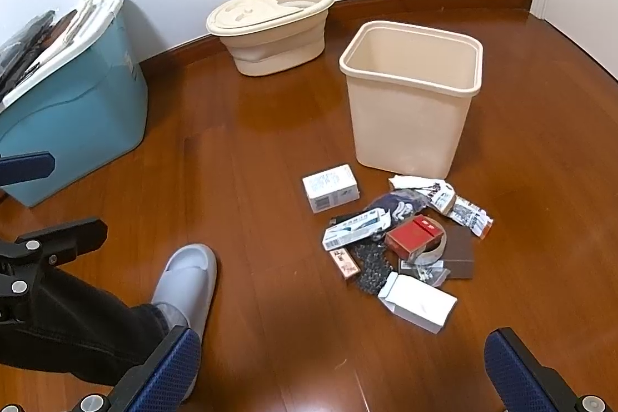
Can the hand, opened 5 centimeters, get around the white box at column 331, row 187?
no
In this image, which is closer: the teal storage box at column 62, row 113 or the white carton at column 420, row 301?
the white carton
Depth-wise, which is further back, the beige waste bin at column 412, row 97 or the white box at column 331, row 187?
the white box
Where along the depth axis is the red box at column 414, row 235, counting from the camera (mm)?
about 529 millimeters
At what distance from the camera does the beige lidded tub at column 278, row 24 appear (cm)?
about 73 centimeters
